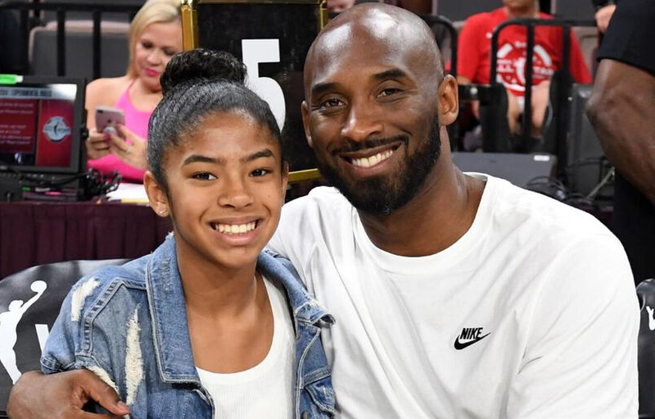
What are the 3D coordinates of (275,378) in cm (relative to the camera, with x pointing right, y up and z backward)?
(-11, -36, -238)

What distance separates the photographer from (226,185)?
227cm

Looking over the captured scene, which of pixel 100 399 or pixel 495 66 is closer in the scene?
pixel 100 399

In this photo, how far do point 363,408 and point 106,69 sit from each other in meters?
5.14

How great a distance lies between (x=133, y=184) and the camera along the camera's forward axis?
5152mm

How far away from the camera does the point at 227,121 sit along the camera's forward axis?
7.54 feet

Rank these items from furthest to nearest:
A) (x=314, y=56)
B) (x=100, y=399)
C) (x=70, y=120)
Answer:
(x=70, y=120)
(x=314, y=56)
(x=100, y=399)

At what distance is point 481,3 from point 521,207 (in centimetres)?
598

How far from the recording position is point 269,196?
2.31 meters

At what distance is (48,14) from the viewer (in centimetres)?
834

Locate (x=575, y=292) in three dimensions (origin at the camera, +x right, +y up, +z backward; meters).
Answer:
(0.50, -0.17, -2.25)

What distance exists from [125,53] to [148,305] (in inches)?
201

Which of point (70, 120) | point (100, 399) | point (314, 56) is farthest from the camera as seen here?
point (70, 120)

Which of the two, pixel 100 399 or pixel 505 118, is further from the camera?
pixel 505 118

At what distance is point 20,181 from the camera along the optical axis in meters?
4.55

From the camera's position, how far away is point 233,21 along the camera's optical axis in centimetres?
309

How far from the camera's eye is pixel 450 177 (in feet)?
8.38

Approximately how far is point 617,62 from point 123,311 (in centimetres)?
188

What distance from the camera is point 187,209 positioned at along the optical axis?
89.6 inches

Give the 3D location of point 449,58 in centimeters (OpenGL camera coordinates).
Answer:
(71, 88, -654)

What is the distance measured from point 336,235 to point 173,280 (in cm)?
45

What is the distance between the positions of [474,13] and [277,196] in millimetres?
6060

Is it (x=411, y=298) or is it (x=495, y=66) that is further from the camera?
(x=495, y=66)
